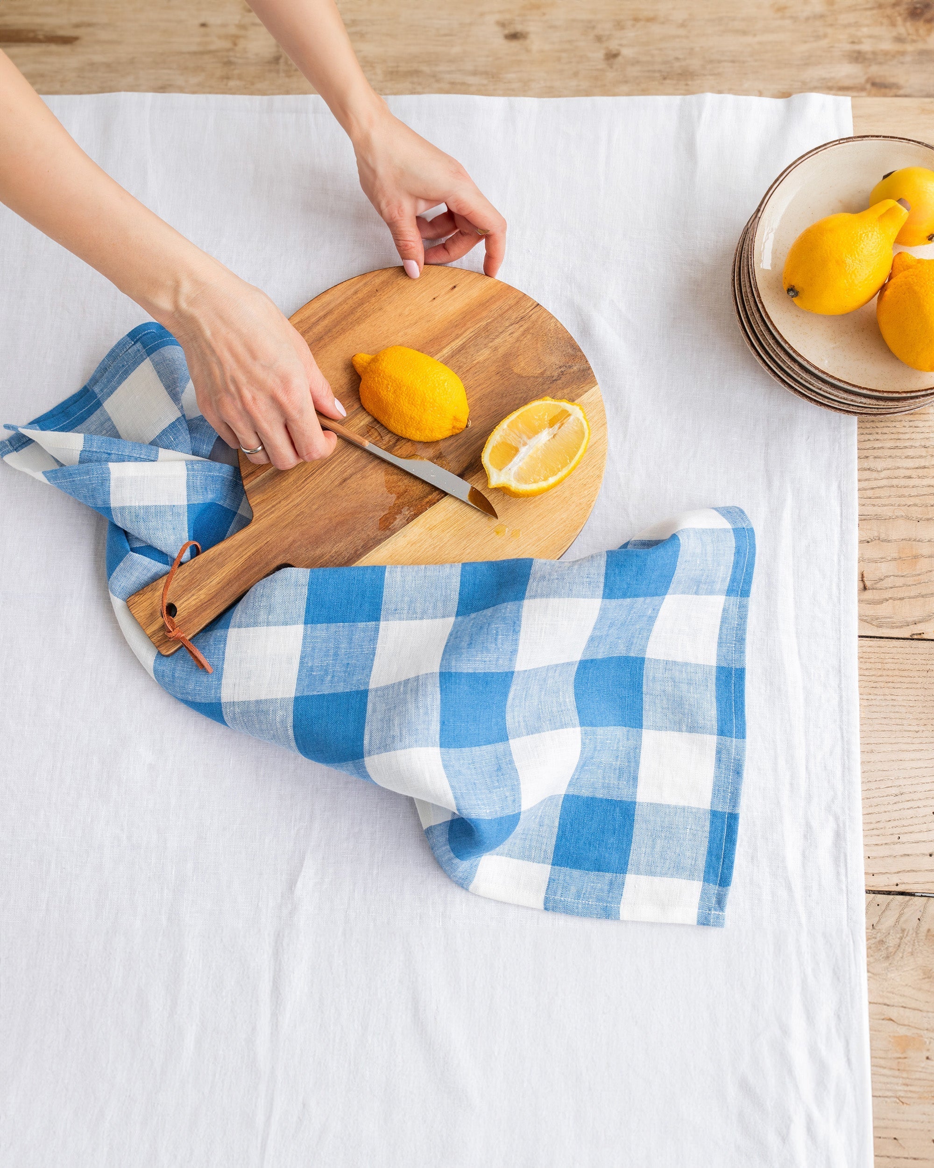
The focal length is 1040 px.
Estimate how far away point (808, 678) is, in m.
0.756
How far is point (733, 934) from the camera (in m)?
0.721
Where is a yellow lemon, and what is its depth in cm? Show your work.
Pixel: (843, 259)
Opposite edges: (794, 302), (902, 207)
Size in pixels = √((902 − 794)² + (302 − 207)²) = 144 px
Actual size ≈ 9.6 cm
Depth = focal length × actual size / size in pixels = 1040 × 9.6 / 144 = 69.3 cm
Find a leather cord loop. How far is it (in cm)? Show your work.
Pixel: (171, 620)
Opposite edges: (181, 545), (200, 668)
Size in pixels = √((200 − 181)² + (668 − 545)²) = 124 px
Actual size ≈ 8.6 cm
Depth = focal length × actual size / size in pixels = 1040 × 8.6 / 124 = 72.1 cm
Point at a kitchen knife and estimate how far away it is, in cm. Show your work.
Pixel: (418, 470)
Opposite edges: (318, 418), (498, 516)
Size in pixels = √((498 − 318)² + (516 − 418)²) = 205 px
Actual size ≈ 14.3 cm
Depth = focal length × actual size / size in pixels = 1040 × 14.3 / 205 = 72.5 cm
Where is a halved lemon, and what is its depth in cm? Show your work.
Pixel: (536, 446)
Opposite edges: (488, 482), (583, 411)
Size in pixels = √((583 − 488)² + (482 − 411)²) = 119 px
Actual size ≈ 8.2 cm
Depth = focal length × actual size / size in pixels = 1040 × 8.2 / 119 = 71.7 cm
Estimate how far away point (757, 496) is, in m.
0.778
